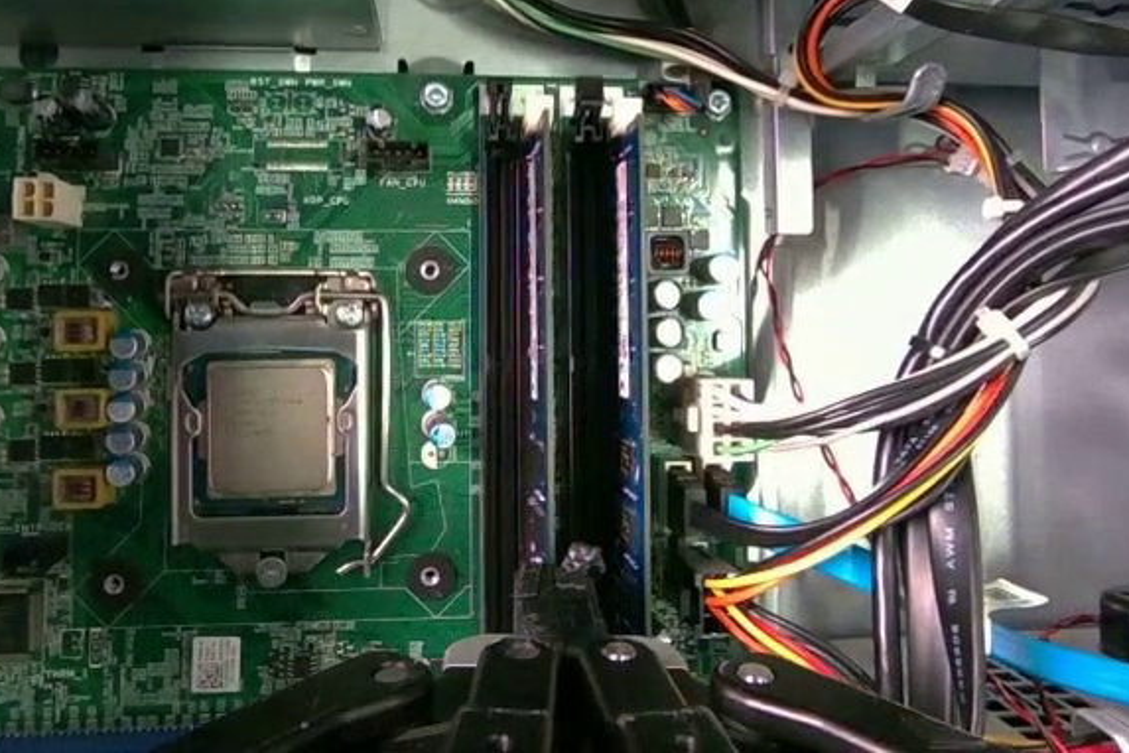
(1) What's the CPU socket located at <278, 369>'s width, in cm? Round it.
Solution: Somewhere near 5 cm.
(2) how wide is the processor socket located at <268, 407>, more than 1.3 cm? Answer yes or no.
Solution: yes
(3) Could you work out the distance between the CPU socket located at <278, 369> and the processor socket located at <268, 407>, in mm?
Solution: Somewhere around 9 mm.
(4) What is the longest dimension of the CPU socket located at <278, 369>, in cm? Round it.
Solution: Best guess, 7 cm.
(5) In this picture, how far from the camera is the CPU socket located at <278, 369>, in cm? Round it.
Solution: It's roughly 19 cm from the lens.
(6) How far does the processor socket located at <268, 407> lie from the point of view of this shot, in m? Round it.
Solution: Around 0.19 m.
